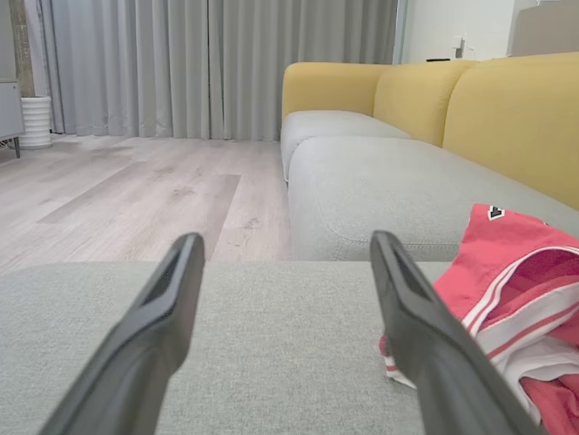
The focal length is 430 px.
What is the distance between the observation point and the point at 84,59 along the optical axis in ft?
11.554

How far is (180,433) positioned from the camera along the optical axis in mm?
256

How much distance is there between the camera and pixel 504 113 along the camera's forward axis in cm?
126.8

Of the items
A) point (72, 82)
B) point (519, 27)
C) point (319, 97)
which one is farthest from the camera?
point (72, 82)

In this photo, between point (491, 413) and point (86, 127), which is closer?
point (491, 413)

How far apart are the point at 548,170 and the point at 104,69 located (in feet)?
11.595

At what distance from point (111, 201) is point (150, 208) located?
0.222 meters

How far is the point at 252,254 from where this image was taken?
142.9 centimetres

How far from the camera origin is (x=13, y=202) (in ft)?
6.128

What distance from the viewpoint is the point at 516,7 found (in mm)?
1760

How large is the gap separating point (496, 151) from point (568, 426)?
118.6cm

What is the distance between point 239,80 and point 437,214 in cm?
318.6

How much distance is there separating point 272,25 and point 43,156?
2.050 meters

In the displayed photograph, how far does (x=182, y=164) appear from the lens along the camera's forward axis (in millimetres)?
2731

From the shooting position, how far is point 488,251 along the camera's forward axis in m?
0.331

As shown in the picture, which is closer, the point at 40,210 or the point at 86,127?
the point at 40,210

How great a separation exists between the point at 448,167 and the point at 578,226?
15.48 inches

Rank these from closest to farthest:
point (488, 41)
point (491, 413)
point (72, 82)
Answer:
1. point (491, 413)
2. point (488, 41)
3. point (72, 82)

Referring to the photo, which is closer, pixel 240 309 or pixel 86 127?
pixel 240 309

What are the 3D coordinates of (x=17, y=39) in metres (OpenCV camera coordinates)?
(-1.868, -1.224, 2.837)

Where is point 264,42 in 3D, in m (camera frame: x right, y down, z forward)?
(-0.212, -1.480, 3.562)

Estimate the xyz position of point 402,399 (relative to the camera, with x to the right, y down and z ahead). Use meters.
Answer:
(0.075, 0.121, 0.284)

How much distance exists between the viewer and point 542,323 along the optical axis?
0.269 metres
